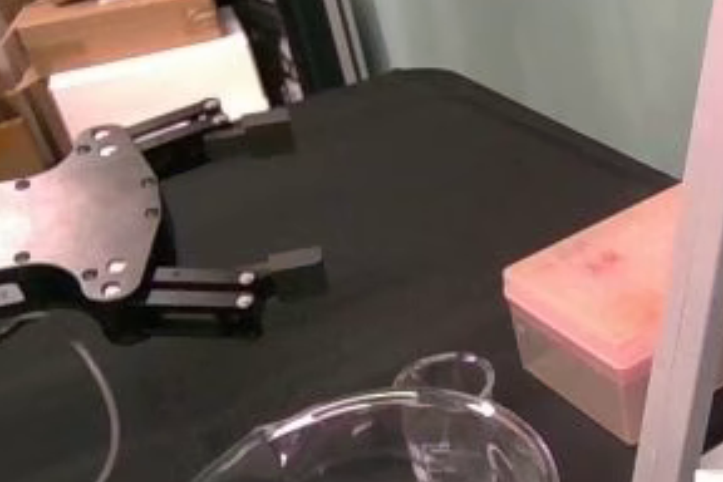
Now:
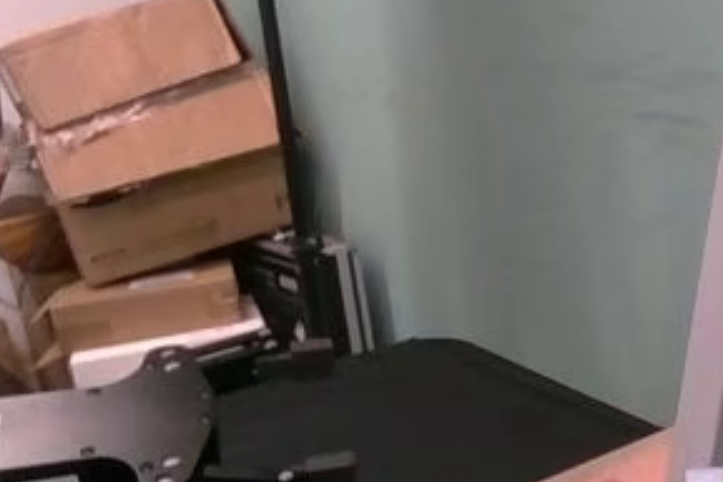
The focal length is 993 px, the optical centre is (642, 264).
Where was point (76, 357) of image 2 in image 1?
[55, 80]
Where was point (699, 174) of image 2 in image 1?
out of view
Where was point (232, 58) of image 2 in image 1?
out of view
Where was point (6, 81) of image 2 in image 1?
out of view
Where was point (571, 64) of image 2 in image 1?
out of view
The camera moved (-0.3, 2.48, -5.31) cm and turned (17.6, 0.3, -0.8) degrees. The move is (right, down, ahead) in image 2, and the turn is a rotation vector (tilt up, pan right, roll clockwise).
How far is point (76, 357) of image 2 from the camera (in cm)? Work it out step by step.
Same point in image 1: (55, 80)
Lens distortion: too large to triangulate
Depth by eye ≈ 161.0 cm
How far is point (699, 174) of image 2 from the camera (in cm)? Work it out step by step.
Same point in image 1: out of view, so can't triangulate
Depth by eye ≈ 100.2 cm
